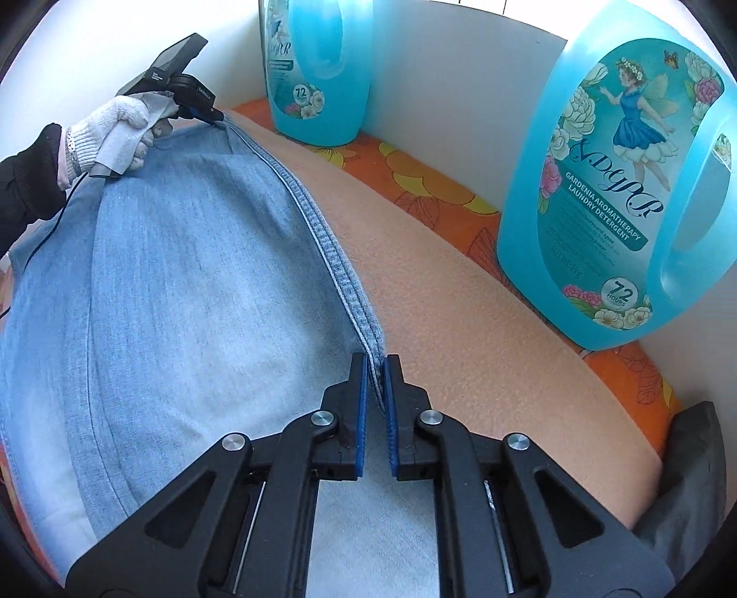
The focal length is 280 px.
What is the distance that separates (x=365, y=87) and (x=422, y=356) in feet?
0.93

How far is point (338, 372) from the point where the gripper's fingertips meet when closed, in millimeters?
24

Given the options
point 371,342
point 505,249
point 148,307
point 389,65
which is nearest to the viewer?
point 371,342

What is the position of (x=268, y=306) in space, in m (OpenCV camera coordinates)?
(-0.062, 0.011, 0.165)

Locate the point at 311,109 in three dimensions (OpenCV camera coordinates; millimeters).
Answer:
(-67, -201, 269)

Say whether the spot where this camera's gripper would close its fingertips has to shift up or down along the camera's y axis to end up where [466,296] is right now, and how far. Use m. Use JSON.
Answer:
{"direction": "up", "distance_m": 0.031}

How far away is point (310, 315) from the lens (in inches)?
6.47

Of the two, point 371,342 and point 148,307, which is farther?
point 148,307

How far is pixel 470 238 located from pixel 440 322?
3.62 inches

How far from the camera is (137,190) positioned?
22.9cm

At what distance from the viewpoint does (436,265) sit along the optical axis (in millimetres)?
205

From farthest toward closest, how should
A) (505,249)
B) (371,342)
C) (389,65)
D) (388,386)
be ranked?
(389,65) > (505,249) > (371,342) > (388,386)

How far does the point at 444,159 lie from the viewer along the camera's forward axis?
0.27 metres

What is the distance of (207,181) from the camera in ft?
0.77

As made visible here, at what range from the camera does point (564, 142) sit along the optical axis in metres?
0.11

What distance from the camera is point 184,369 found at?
0.14m

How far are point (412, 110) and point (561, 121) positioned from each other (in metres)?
0.19

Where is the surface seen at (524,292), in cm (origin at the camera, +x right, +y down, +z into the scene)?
(11.8, 0.3, 19.6)

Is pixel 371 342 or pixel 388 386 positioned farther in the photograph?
pixel 371 342

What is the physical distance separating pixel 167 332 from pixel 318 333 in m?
0.10

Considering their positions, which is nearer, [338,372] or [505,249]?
[338,372]

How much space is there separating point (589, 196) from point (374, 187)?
19.2cm

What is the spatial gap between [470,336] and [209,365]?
0.16 m

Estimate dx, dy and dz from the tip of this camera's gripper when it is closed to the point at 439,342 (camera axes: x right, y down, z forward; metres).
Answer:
(0.042, -0.003, 0.042)

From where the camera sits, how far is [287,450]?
0.06 m

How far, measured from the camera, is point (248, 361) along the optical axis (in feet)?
0.47

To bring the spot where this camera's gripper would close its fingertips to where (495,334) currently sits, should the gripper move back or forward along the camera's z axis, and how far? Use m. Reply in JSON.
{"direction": "forward", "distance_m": 0.046}
